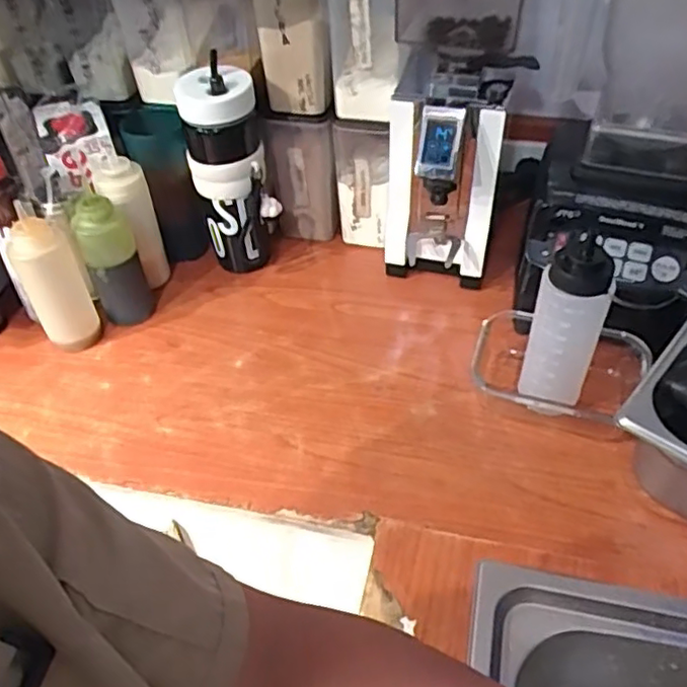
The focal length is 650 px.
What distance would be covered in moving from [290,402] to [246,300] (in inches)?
7.40

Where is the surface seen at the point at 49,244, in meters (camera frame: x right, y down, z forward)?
(-0.300, -0.101, 0.659)

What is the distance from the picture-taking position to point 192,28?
2.796 ft

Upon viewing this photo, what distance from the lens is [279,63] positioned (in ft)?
2.42

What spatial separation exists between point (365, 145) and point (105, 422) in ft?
1.47

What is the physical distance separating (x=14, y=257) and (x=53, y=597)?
0.55 m

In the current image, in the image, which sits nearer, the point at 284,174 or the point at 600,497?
the point at 600,497

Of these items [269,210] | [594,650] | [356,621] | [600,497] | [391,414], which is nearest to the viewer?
[356,621]

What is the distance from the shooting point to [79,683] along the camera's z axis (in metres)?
0.23

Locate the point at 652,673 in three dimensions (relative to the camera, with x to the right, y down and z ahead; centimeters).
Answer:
(26.0, 27.8, 54.4)

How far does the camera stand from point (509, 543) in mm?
563

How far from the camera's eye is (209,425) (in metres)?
0.68

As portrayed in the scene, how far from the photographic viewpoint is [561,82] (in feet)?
2.32

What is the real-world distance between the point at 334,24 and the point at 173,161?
0.796ft

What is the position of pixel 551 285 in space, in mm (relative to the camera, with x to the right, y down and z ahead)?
(186, -52, 576)

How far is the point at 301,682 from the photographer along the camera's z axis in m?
0.31

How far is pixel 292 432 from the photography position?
66.1cm

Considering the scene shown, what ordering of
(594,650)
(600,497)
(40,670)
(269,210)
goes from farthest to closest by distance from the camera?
(269,210) → (600,497) → (594,650) → (40,670)

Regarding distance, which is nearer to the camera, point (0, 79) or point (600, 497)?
point (600, 497)

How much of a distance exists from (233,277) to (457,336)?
11.96 inches

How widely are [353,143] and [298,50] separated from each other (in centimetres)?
12.7

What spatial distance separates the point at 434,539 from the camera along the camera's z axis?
57.5 cm

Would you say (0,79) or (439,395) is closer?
(439,395)
